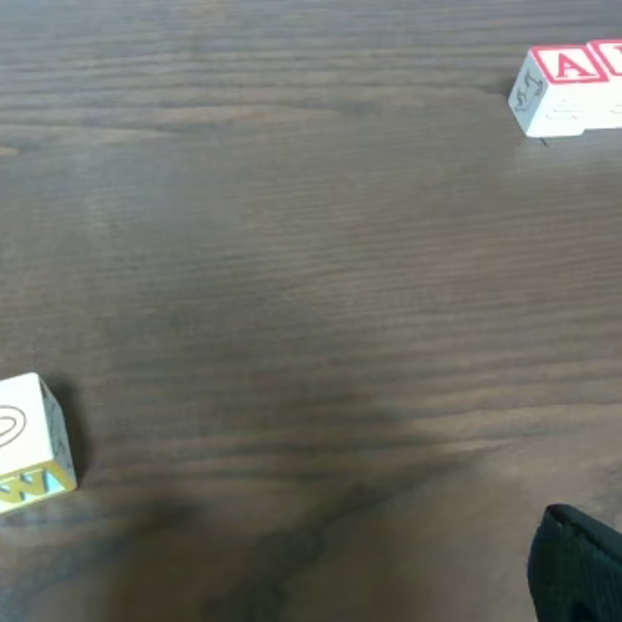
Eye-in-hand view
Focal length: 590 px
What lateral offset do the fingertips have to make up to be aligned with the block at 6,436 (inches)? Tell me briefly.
Roughly 2.8 inches left for the block at 6,436.

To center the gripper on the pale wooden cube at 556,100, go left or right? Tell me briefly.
Right for the pale wooden cube at 556,100.

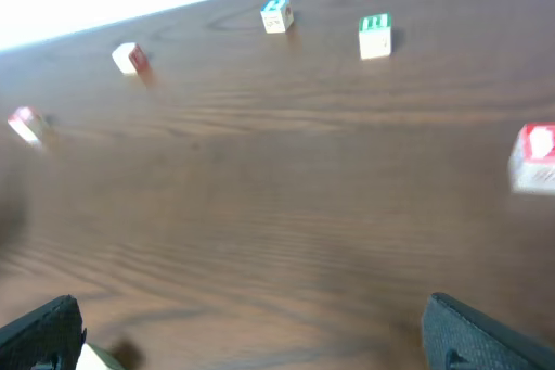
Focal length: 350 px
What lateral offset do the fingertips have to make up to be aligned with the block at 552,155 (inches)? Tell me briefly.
Roughly 7.0 inches right for the block at 552,155.

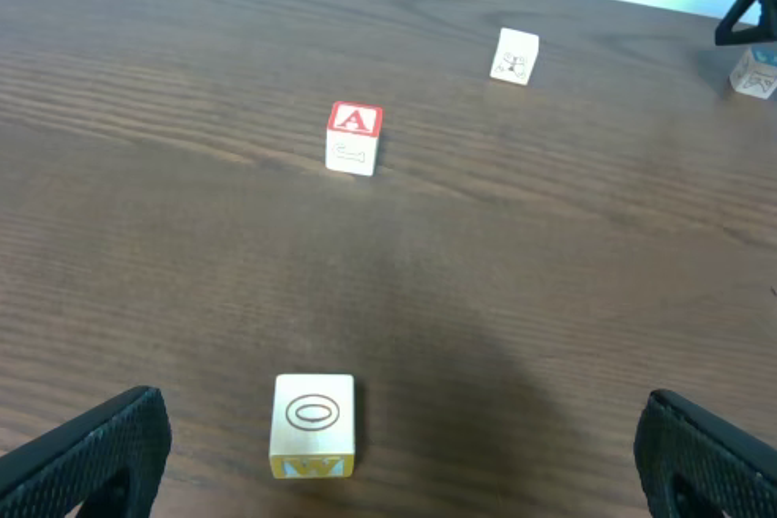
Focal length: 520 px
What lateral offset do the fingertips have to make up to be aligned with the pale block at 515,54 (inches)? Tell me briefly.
Roughly 3.5 inches right for the pale block at 515,54.

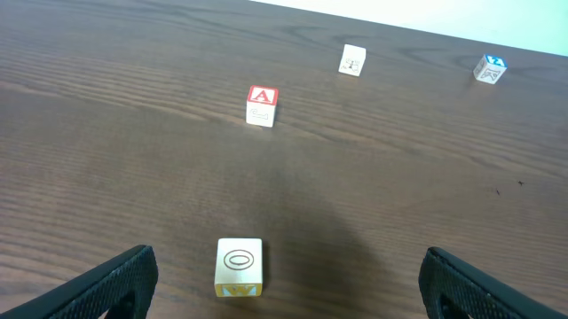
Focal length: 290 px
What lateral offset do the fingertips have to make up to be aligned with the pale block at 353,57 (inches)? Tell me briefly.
Roughly 3.6 inches right for the pale block at 353,57.

